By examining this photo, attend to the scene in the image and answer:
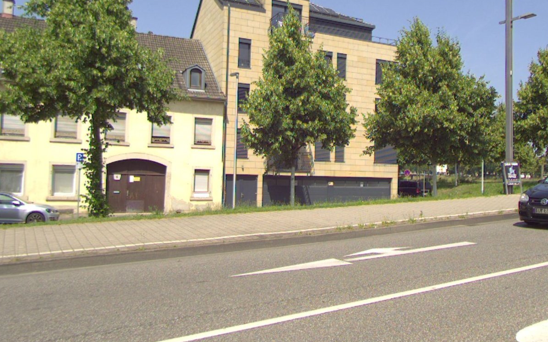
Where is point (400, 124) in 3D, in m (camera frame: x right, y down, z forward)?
(5.36, -1.88, 18.83)

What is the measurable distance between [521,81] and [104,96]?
69.8 ft

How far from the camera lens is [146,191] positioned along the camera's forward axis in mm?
25400

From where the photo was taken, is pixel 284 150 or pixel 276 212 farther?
pixel 284 150

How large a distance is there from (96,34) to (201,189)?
14.5 meters

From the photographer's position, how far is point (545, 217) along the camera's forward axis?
1114cm

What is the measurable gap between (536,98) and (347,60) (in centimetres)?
1176

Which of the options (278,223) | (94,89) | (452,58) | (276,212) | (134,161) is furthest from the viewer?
(134,161)

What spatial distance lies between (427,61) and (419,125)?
8.54ft

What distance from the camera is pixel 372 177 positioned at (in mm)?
31460

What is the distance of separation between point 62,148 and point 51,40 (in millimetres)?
10979

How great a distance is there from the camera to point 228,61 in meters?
27.0

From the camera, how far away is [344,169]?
3045 centimetres

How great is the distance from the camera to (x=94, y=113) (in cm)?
1321

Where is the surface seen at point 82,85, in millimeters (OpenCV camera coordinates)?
(-5549, -2390, 13010)

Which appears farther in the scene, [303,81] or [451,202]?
[303,81]

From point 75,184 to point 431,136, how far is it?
1788 cm

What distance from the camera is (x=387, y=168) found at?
105ft

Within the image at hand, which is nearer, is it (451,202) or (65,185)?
(451,202)

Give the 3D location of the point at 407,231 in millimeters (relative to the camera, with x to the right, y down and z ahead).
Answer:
(2874, 1239, 9707)

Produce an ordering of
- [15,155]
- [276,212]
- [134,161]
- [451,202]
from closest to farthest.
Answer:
1. [276,212]
2. [451,202]
3. [15,155]
4. [134,161]

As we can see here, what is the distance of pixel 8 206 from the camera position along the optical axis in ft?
60.9

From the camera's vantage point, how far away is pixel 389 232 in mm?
9579
